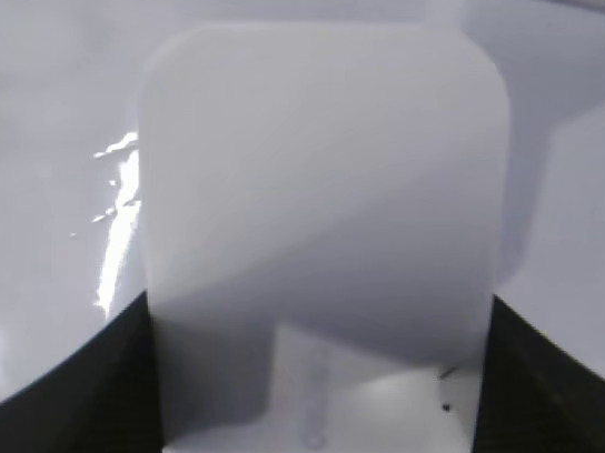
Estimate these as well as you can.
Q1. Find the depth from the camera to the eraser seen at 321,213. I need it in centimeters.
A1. 9.1 cm

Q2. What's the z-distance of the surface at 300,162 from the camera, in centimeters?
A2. 8.9 cm

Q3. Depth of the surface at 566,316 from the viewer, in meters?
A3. 0.188 m

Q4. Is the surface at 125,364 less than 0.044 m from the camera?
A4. nope

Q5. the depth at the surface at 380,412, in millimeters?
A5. 107 mm

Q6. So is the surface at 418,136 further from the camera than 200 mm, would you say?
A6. nope

